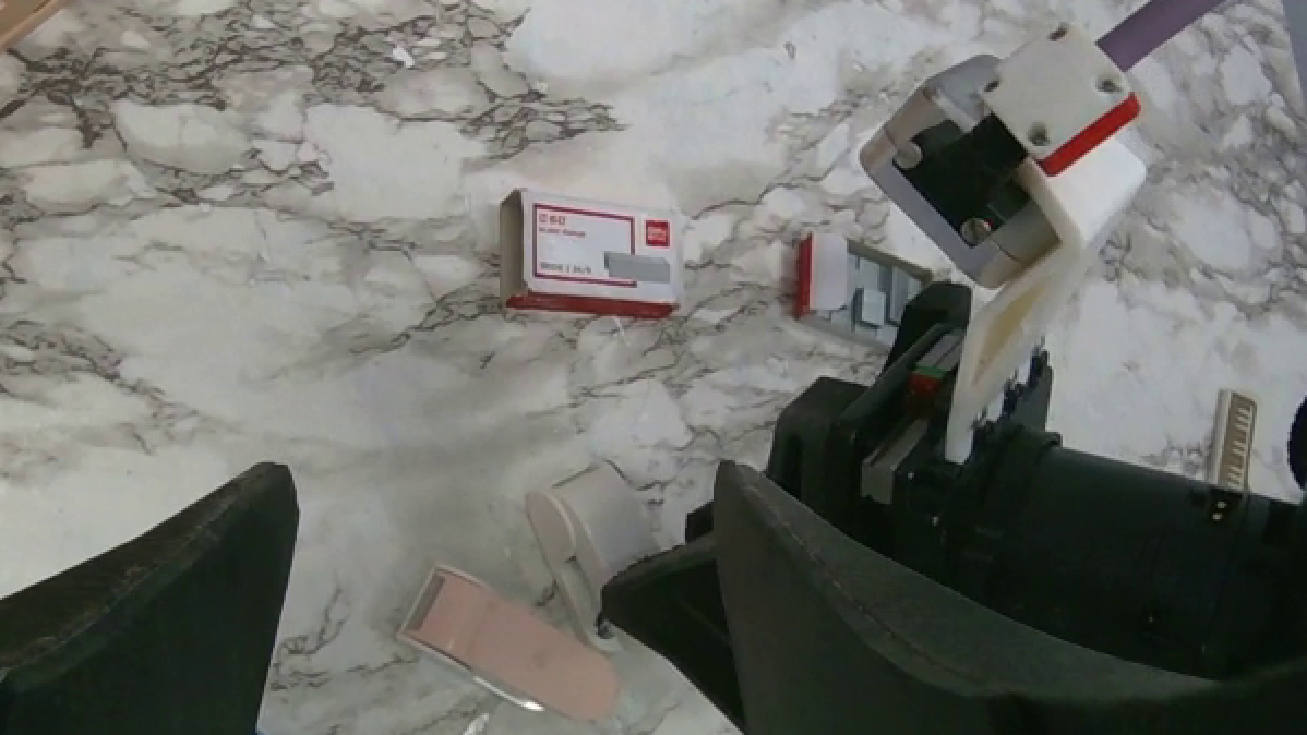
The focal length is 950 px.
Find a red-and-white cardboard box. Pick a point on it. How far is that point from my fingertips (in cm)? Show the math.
Where the fingertips would meet: at (501, 484), depth: about 14.9 cm
Red-and-white cardboard box: at (588, 251), depth: about 34.1 cm
Ahead = object depth - fingertip depth = 34.1 - 14.9 = 19.2 cm
Right of the fingertips: about 2.2 cm
Down from the fingertips: about -5.9 cm
Straight-line distance = sqrt(ahead^2 + right^2 + down^2) = sqrt(19.2^2 + 2.2^2 + (-5.9)^2) = 20.2 cm
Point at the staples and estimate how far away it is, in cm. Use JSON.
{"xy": [862, 288], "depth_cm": 40.7}
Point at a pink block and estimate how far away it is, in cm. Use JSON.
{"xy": [509, 640], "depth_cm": 28.6}
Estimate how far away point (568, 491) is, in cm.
33.2
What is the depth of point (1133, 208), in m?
0.525
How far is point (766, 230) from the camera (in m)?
0.402
